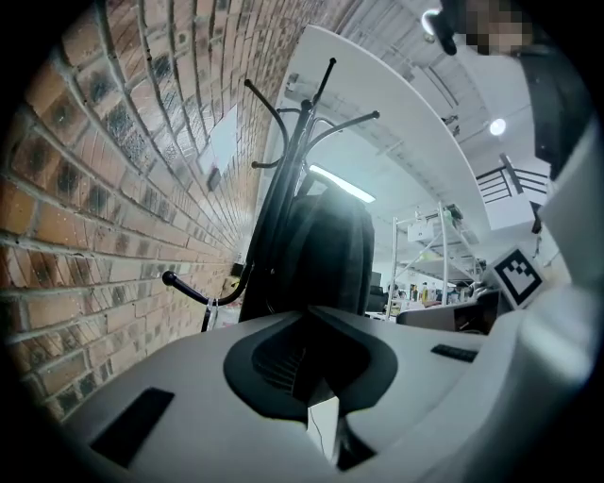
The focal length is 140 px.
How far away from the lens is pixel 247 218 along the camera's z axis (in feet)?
7.161

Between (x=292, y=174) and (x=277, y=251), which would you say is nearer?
(x=277, y=251)

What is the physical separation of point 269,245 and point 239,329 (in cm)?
17.1

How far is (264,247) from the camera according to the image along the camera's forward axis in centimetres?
23.6

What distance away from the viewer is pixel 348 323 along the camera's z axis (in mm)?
81

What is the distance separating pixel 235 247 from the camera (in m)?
1.874

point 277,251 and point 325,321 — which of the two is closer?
point 325,321

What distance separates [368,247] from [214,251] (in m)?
1.043

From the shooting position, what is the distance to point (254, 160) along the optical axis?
118.1 cm

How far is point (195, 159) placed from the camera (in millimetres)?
357

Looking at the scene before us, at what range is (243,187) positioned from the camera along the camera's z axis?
1.179m

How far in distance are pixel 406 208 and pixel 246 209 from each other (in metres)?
2.945

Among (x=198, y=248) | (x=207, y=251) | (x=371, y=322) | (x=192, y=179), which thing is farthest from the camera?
(x=207, y=251)

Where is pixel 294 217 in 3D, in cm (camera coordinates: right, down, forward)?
(-1.4, -4.4, 26.0)

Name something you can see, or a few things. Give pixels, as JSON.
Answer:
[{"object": "backpack", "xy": [326, 256]}]

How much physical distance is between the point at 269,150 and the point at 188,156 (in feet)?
5.997

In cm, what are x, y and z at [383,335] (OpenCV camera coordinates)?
(4.5, 5.2, 6.4)

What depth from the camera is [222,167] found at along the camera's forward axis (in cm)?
58.8
